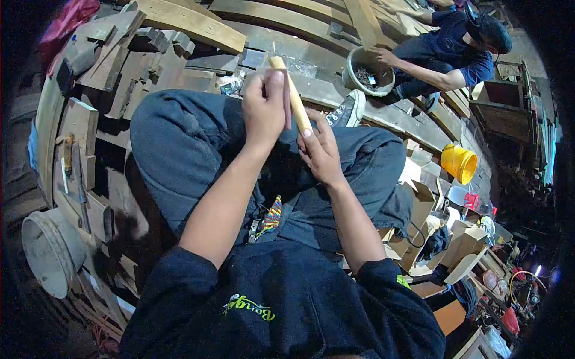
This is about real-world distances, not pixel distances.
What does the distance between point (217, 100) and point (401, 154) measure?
15.33 inches

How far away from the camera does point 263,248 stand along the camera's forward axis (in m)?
0.349

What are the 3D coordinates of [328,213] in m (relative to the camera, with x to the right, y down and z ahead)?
(0.096, 0.066, 0.402)

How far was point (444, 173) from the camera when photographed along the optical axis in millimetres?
1001

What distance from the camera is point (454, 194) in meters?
0.670

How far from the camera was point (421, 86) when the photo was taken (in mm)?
796

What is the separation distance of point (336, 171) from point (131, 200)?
0.702m

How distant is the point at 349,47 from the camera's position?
0.772 meters

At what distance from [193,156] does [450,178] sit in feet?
5.521

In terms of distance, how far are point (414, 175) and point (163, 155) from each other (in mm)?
778

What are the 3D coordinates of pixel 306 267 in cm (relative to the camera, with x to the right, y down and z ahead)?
(3.9, 15.2, 31.0)

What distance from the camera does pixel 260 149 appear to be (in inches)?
10.54

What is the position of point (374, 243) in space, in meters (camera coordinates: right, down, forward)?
(0.186, 0.125, 0.337)

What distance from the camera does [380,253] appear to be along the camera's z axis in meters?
0.340

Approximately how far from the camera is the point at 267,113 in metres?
0.253

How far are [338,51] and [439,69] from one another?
2.070ft

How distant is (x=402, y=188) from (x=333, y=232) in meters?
0.298

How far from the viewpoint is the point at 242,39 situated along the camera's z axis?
70.6 cm
